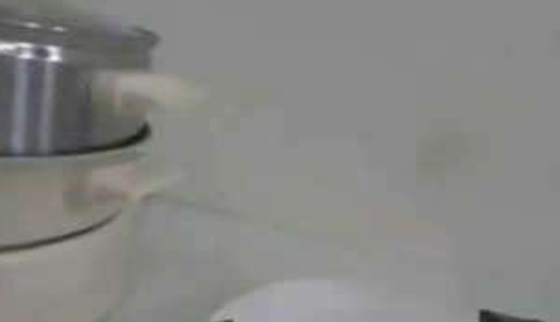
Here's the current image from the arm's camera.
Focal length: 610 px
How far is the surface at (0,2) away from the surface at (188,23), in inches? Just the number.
16.3
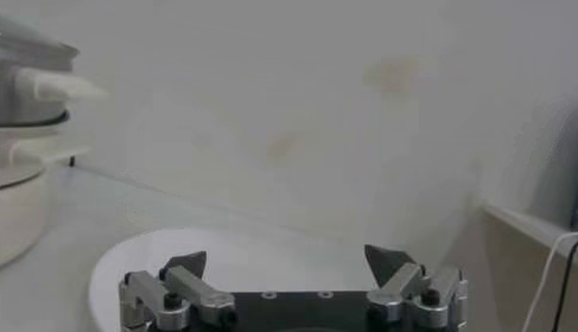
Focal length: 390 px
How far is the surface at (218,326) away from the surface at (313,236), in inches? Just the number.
24.2
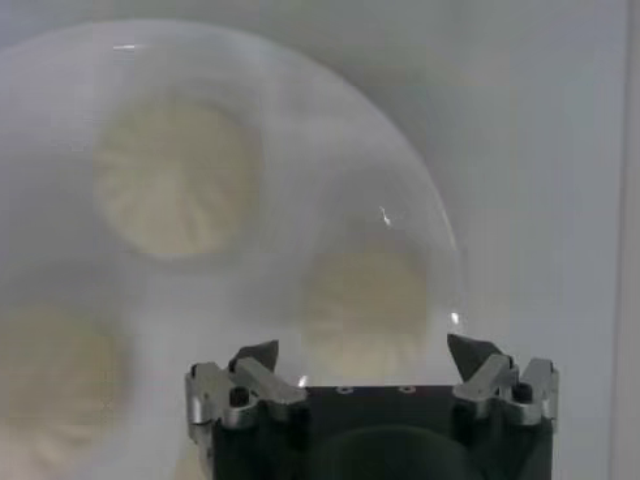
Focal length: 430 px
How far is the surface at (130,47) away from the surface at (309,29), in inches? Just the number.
4.1
